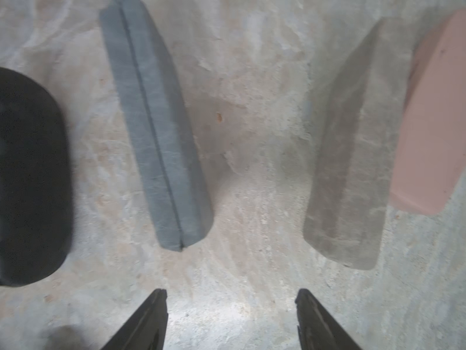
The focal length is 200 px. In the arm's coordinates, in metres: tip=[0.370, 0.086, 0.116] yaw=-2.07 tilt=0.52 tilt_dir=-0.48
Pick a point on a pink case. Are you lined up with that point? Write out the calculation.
Pink case: at (455, 115)
Spot straight below the gripper: (232, 243)
Error right in the picture: about 0.192 m
Error up in the picture: about 0.112 m
Picture right, in the arm's axes = (cos(yaw), sin(yaw)) = (cos(-2.07), sin(-2.07)) = (-0.479, -0.878)
Picture up, in the arm's axes = (-sin(yaw), cos(yaw)) = (0.878, -0.479)
Move = error right * picture right + error up * picture up = 0.192 * (-0.479, -0.878) + 0.112 * (0.878, -0.479) = (0.006, -0.222) m
Target = tip + move = (0.370, 0.086) + (0.006, -0.222) = (0.376, -0.136) m
Distance to move = sqrt(0.006^2 + (-0.222)^2) = 0.222 m
Lined up (within 0.02 m)? 0.222 >= 0.02, so no
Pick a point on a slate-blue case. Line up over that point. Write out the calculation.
Slate-blue case: at (155, 136)
Spot straight below the gripper: (232, 243)
Error right in the picture: about -0.052 m
Error up in the picture: about 0.081 m
Picture right, in the arm's axes = (cos(yaw), sin(yaw)) = (cos(-2.07), sin(-2.07)) = (-0.479, -0.878)
Picture up, in the arm's axes = (-sin(yaw), cos(yaw)) = (0.878, -0.479)
Move = error right * picture right + error up * picture up = -0.052 * (-0.479, -0.878) + 0.081 * (0.878, -0.479) = (0.096, 0.007) m
Target = tip + move = (0.370, 0.086) + (0.096, 0.007) = (0.466, 0.093) m
Distance to move = sqrt(0.096^2 + 0.007^2) = 0.096 m
Lined up before moving (within 0.02 m)? 0.096 >= 0.02, so no
